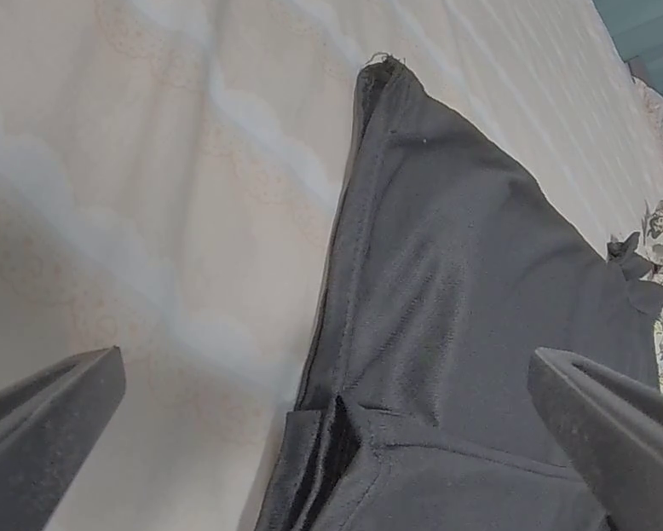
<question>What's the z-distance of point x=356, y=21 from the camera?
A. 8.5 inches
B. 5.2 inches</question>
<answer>A</answer>
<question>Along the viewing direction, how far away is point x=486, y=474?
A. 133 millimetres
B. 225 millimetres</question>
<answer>B</answer>
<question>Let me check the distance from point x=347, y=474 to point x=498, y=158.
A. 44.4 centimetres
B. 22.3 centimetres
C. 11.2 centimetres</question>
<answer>B</answer>
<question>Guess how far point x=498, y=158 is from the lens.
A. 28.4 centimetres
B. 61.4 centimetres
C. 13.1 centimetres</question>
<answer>A</answer>
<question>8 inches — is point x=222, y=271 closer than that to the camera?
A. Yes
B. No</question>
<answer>A</answer>
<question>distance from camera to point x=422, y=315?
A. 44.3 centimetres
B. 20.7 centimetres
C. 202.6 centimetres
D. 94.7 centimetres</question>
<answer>B</answer>
